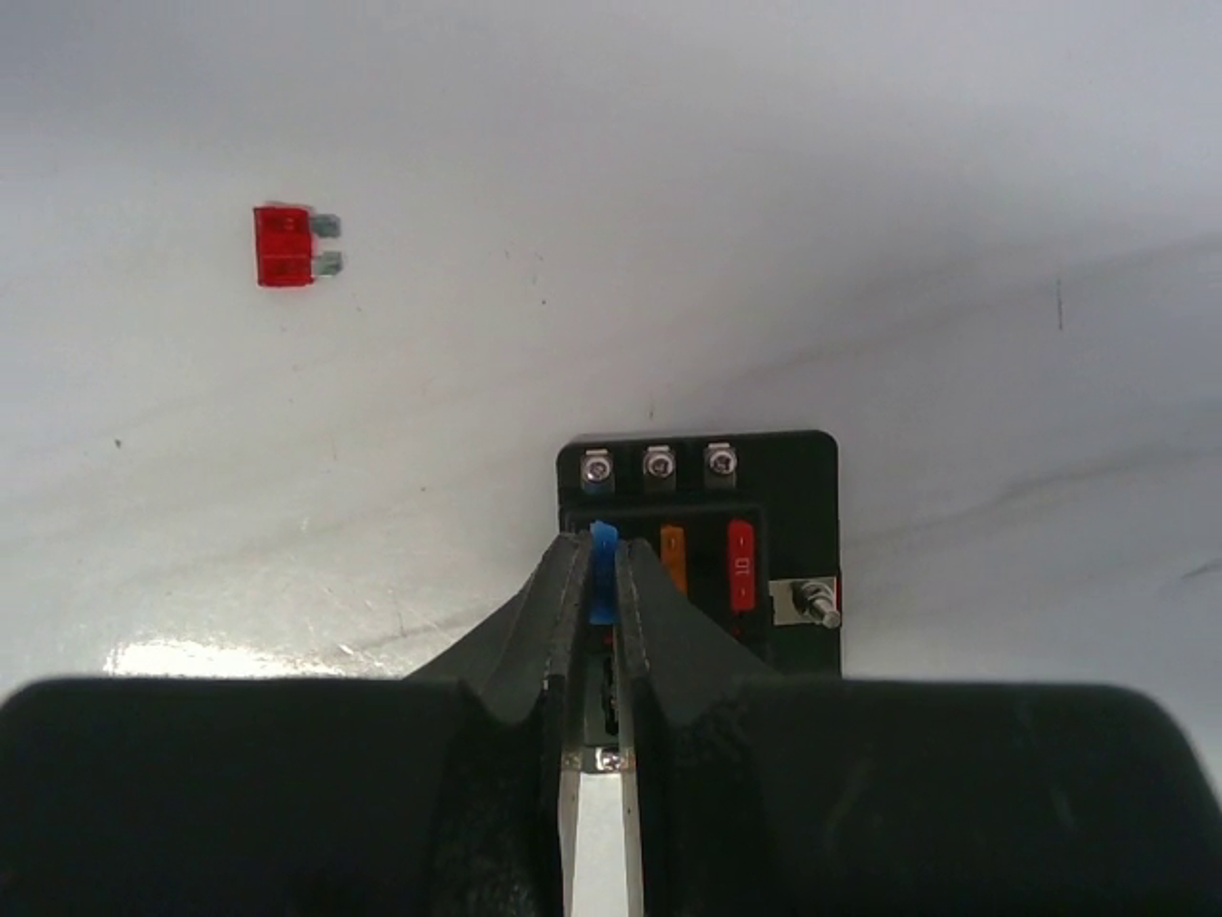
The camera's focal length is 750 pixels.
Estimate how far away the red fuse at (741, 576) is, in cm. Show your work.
Physical size ~ 2.1 cm
Edge pixels: (741, 520), (741, 612)
Size in pixels = 612 - 520 = 92 px
Distance = focal length * physical size / size in pixels = 750 * 2.1 / 92 = 17.1 cm
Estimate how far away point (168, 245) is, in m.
0.179
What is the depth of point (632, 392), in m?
0.189
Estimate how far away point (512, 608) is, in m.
0.103
